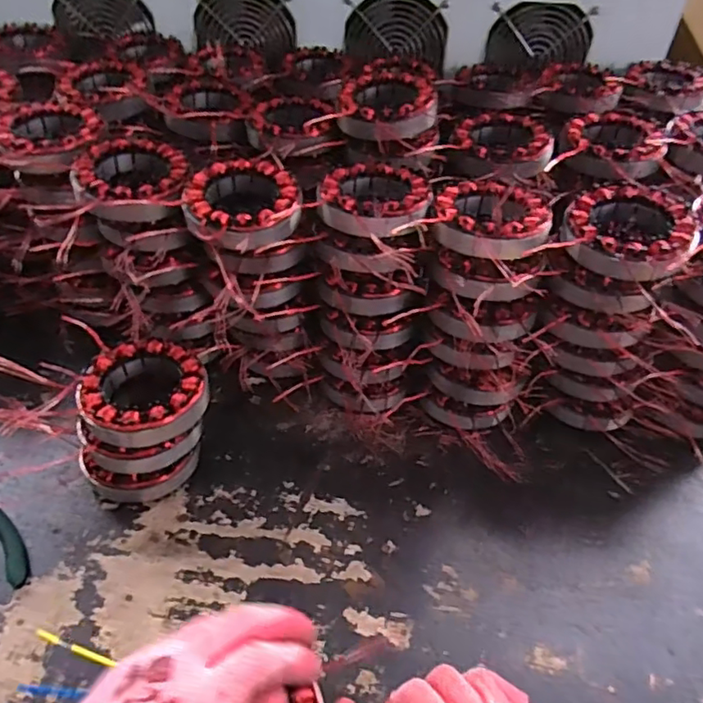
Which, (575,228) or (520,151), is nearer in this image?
(575,228)

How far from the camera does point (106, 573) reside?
40.9 cm

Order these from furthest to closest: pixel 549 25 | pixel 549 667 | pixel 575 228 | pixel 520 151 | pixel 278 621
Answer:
pixel 549 25, pixel 520 151, pixel 575 228, pixel 549 667, pixel 278 621

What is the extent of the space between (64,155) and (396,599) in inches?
16.47

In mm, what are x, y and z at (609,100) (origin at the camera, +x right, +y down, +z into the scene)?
(265, -258, 597)

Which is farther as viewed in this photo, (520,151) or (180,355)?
(520,151)

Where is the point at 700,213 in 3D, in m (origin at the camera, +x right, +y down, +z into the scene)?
(0.250, -0.099, 0.416)

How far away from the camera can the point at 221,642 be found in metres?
0.282

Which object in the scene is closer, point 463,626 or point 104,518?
point 463,626

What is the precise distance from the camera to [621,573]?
0.422m

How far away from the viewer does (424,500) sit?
462 millimetres

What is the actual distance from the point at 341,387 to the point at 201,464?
133 millimetres

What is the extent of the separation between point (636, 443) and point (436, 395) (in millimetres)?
176

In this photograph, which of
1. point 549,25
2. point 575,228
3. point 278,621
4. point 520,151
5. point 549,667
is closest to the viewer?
point 278,621

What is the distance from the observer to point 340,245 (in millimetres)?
445

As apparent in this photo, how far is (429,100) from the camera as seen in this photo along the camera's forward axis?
1.612ft

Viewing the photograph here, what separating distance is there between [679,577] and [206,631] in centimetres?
33.8

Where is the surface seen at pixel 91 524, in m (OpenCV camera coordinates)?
(-0.195, 0.130, 0.436)

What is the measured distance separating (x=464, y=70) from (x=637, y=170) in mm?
236

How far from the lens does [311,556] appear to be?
1.391 ft

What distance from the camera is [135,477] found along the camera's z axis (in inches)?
17.19

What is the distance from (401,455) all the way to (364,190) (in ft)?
0.731

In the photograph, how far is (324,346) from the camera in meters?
0.505
